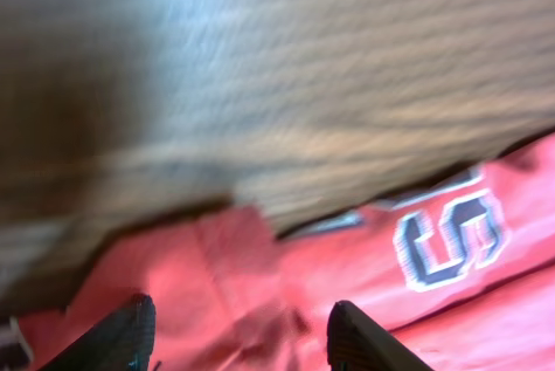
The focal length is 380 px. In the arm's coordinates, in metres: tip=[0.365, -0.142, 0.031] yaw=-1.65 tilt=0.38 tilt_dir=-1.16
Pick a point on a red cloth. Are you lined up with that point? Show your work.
Red cloth: pixel (508, 231)
Where the gripper would land: (207, 255)
Gap right in the picture ≈ 0.135 m
Gap up in the picture ≈ -0.008 m, ignoring height (the point only appears above the landing spot because of the viewpoint)
Picture right, in the arm's axes = (cos(yaw), sin(yaw)) = (cos(-1.65), sin(-1.65)) = (-0.079, -0.997)
Picture up, in the arm's axes = (-sin(yaw), cos(yaw)) = (0.997, -0.079)
Move = gap right · picture right + gap up · picture up = 0.135 · (-0.079, -0.997) + (-0.008) · (0.997, -0.079) = (-0.019, -0.134) m
Goal = tip + move = (0.365, -0.142) + (-0.019, -0.134) = (0.346, -0.276) m
Length of the move = √((-0.019)² + (-0.134)²) = 0.135 m
Lined up (within 0.02 m)? 0.135 ≥ 0.02, so no
